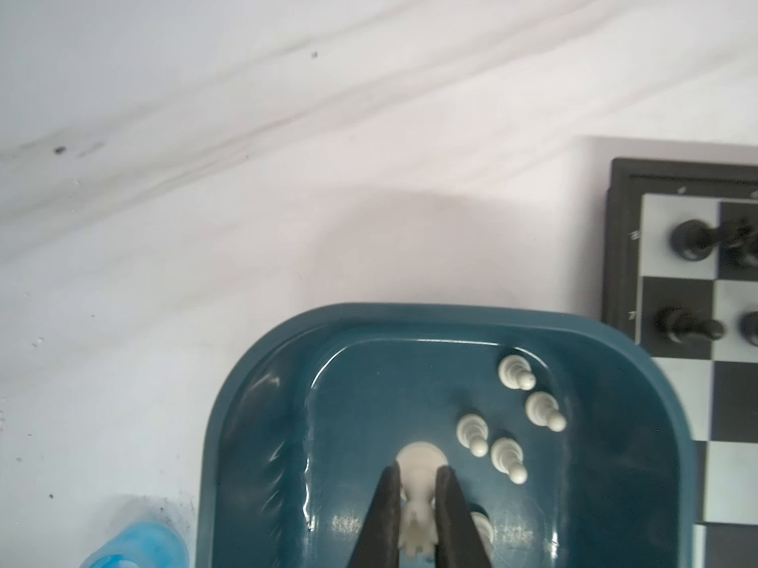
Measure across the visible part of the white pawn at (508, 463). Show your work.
Actual span ≈ 2.1 cm
Endpoints: (503, 438), (512, 481)
Span in the image = √((512 - 503)² + (481 - 438)²) = 44 px
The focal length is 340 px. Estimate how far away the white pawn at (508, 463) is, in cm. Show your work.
Depth = focal length · actual span / span in the image = 340 · 2.1 / 44 = 16.2 cm
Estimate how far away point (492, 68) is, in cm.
18.1
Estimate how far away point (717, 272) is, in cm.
16.0
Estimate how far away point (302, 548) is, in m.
0.173
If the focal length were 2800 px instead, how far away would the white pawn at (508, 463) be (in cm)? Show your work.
Depth = focal length · actual span / span in the image = 2800 · 2.1 / 44 = 133.6 cm
